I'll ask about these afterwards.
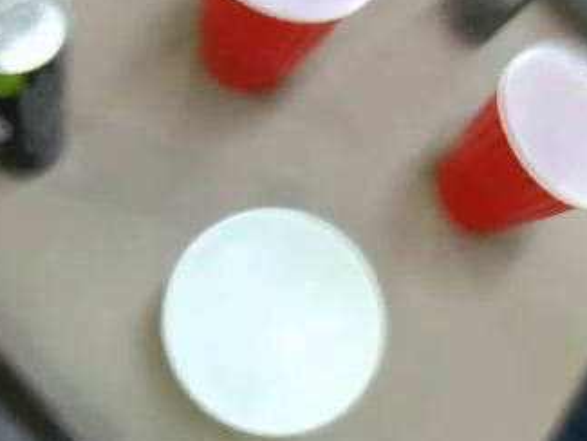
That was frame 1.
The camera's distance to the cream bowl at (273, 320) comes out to 35.3 centimeters.
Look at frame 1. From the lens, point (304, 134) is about 40.8 centimeters away.
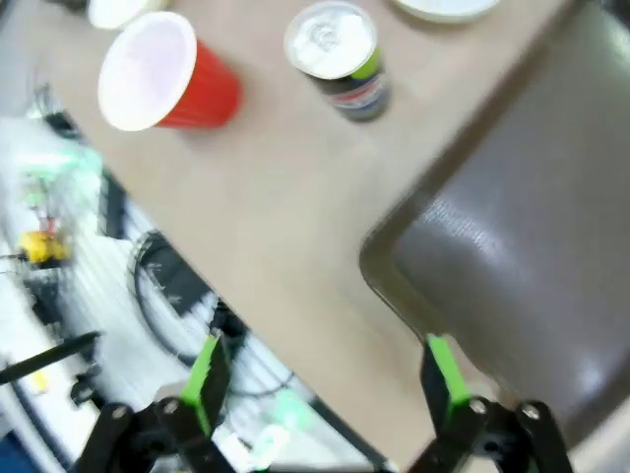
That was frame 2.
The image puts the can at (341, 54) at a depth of 18.2 centimeters.
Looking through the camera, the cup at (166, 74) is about 24.1 centimeters away.
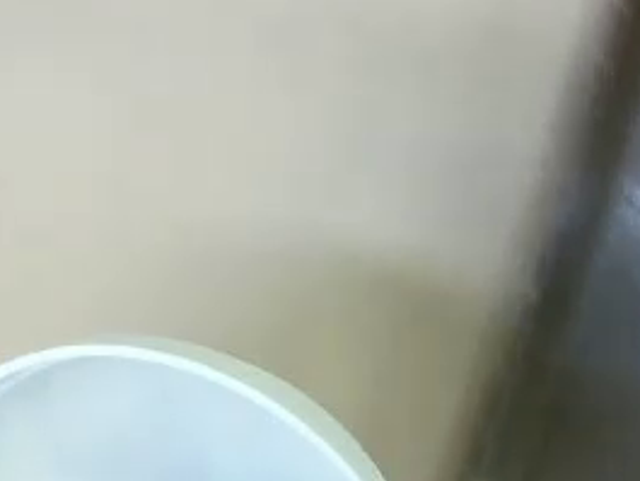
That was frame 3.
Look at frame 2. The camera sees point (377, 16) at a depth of 27.8 centimeters.
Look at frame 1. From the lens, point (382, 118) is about 42.6 centimeters away.
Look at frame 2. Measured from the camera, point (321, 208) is 31.3 centimeters away.
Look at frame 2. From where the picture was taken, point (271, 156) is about 32.1 centimeters away.
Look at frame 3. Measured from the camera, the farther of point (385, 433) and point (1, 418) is point (385, 433).
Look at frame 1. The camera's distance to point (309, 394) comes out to 34.8 centimeters.
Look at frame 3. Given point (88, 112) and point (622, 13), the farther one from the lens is point (88, 112).
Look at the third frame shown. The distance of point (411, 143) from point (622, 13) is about 7.6 centimeters.
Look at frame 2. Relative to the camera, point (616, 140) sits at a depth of 22.7 centimeters.
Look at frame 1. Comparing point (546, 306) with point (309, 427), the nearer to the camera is point (309, 427).
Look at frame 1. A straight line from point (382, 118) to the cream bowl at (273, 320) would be 15.8 centimeters long.
